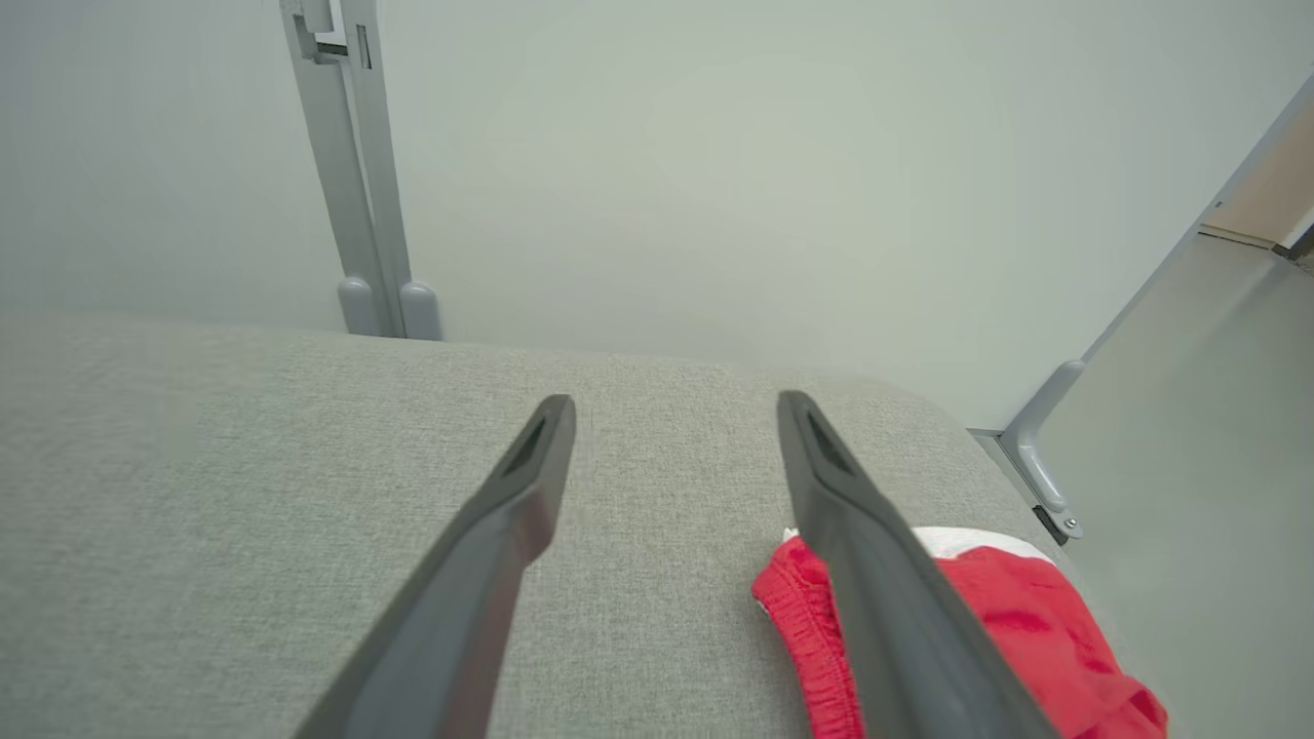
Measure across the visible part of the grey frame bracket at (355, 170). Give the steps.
True size ≈ 8.1 cm
Opposite edges: (320, 178), (394, 162)
Size in the image = √((394 − 320)² + (178 − 162)²) = 76 px
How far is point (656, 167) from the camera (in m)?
0.540
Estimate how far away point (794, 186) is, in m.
0.566
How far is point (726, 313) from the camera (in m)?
0.675
